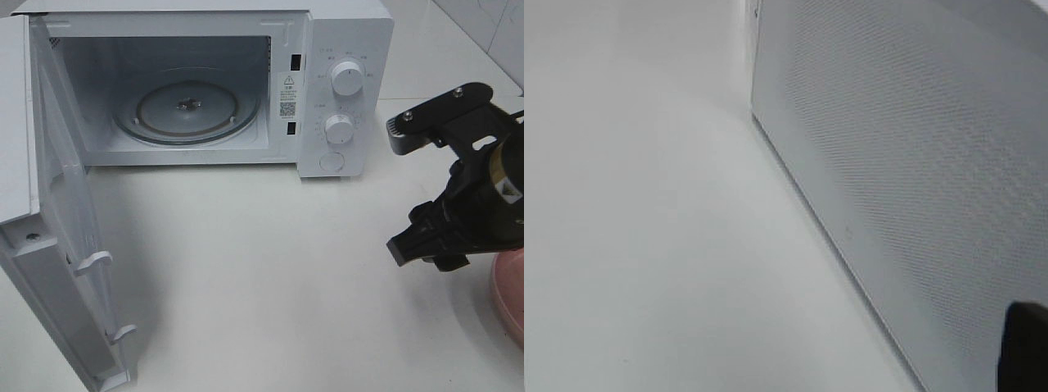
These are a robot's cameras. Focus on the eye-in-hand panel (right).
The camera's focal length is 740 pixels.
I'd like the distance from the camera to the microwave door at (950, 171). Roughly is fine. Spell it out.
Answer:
Twenty-six centimetres.
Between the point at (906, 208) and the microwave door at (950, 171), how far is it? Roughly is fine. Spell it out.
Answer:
Four centimetres.
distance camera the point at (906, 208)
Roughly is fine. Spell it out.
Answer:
Thirty centimetres.
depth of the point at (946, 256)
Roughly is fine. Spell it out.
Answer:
Twenty-seven centimetres.
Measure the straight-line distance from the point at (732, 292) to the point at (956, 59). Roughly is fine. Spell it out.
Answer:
Fifteen centimetres.
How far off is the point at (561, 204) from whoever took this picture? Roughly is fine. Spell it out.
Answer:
Thirty-six centimetres.
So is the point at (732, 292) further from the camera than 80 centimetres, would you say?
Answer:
Nope.
